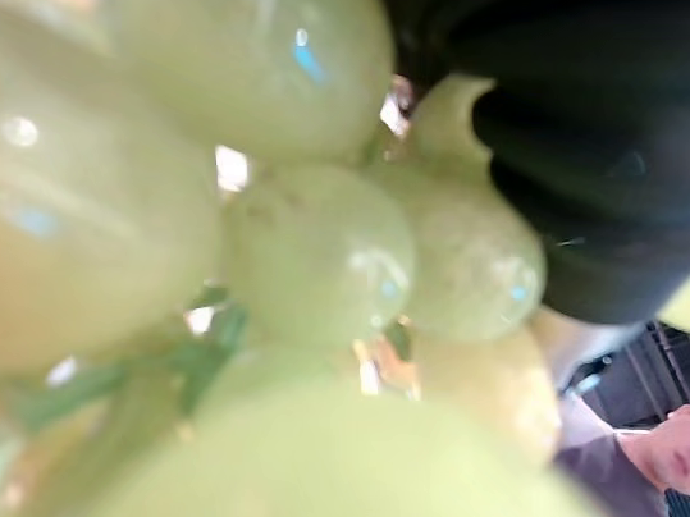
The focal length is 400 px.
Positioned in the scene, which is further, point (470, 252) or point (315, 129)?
point (315, 129)

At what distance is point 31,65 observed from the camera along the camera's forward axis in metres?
0.077

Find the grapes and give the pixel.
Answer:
(302, 254)

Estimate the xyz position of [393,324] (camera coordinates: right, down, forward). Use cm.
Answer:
(1.0, 1.3, 8.0)

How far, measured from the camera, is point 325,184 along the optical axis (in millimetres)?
90

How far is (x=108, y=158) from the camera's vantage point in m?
0.084

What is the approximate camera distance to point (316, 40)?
8.2cm

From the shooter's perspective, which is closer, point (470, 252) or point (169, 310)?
point (470, 252)

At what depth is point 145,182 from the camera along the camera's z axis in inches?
3.41

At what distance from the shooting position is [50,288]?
0.083m

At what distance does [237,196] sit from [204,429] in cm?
4.9

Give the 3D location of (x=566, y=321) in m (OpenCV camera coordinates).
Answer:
(0.039, 0.011, 0.067)

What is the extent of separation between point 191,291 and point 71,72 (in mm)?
45

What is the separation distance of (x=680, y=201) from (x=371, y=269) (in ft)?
0.172

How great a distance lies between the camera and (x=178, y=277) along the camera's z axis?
9.1 cm

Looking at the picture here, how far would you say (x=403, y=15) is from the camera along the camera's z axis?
82 mm

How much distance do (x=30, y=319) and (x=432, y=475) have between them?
84 millimetres
